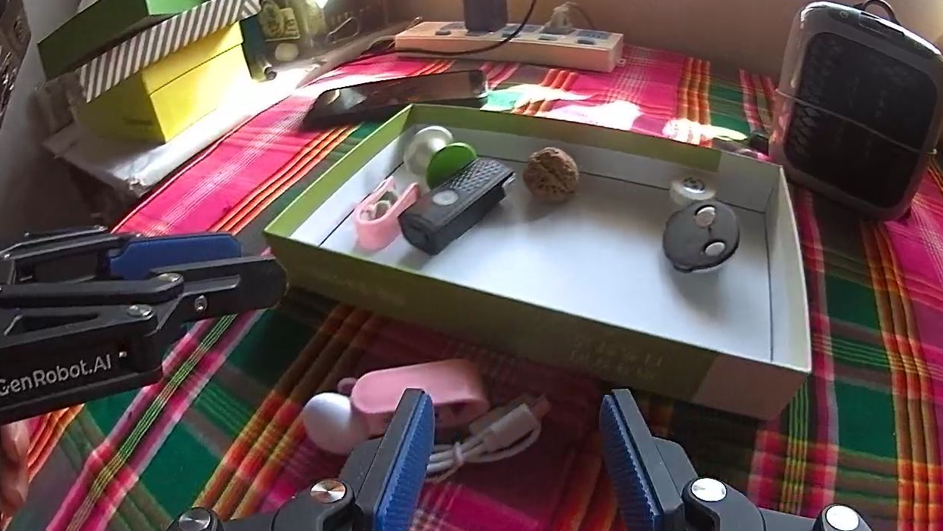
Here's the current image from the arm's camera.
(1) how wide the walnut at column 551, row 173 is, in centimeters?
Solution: approx. 3.1 centimeters
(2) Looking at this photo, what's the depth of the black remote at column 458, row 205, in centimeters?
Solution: approx. 23.0 centimeters
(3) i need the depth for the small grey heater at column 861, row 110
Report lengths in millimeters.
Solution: approx. 215 millimeters
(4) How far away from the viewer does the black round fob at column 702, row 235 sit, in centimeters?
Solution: approx. 21.7 centimeters
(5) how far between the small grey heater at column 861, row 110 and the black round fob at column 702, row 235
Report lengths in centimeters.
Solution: approx. 14.9 centimeters
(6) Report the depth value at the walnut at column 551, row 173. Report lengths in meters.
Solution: approx. 0.248 meters
